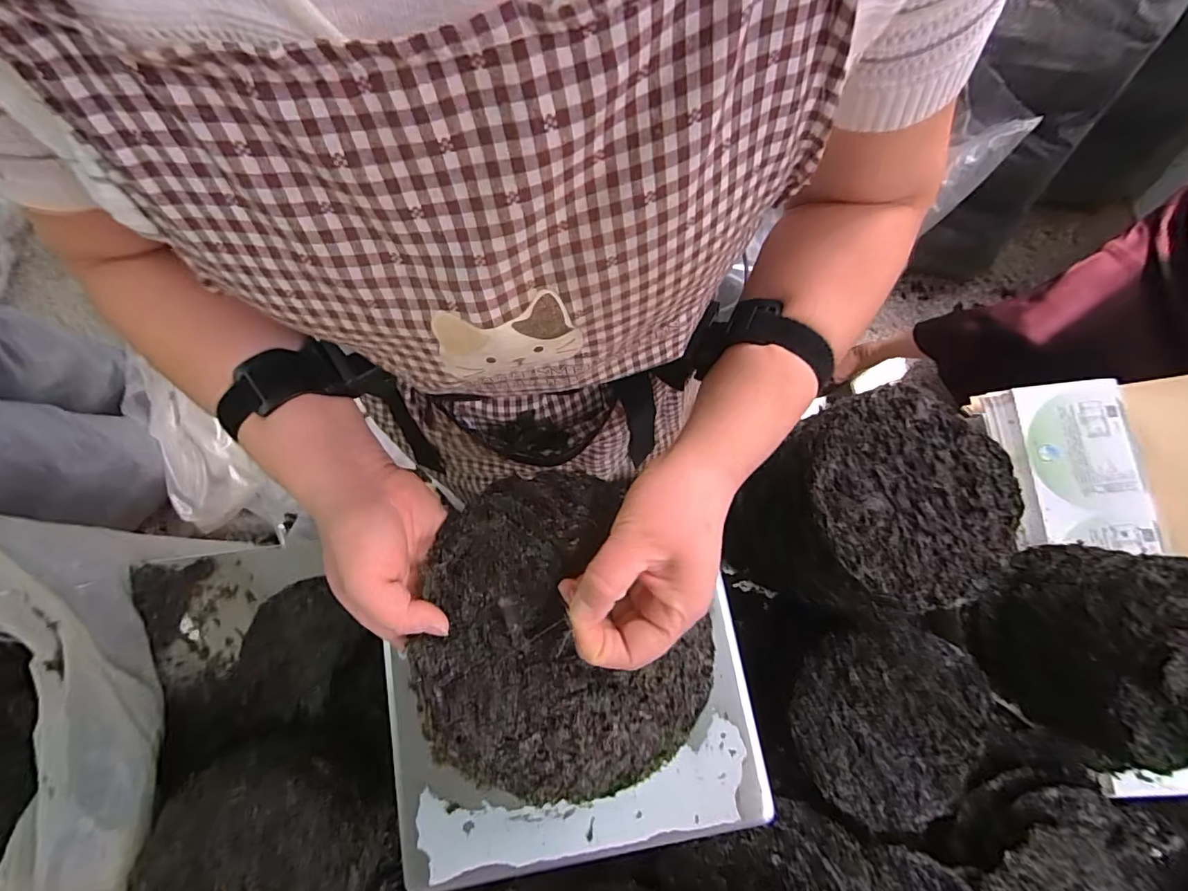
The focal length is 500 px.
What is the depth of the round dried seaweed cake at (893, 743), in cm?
51.6
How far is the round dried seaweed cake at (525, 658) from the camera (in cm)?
32.8
